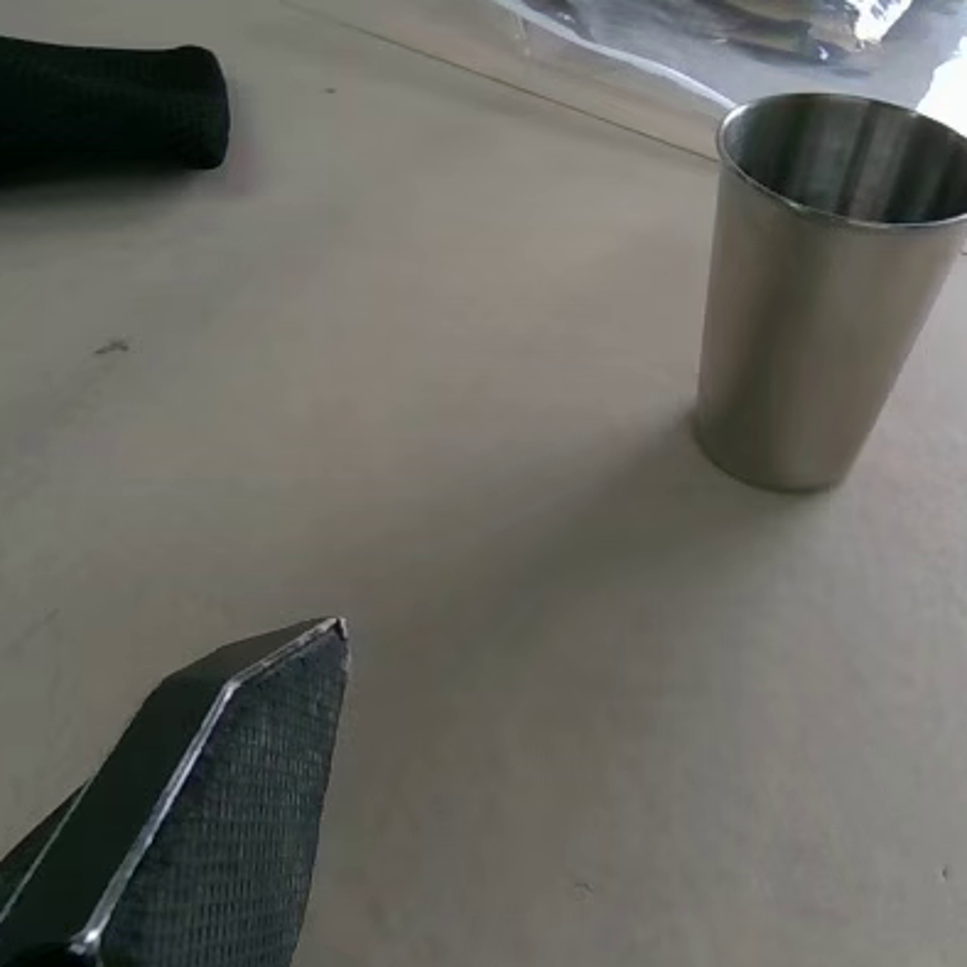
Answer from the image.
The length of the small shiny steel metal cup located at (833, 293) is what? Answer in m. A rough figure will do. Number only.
0.09
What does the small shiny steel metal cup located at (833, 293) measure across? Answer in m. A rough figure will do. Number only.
0.05
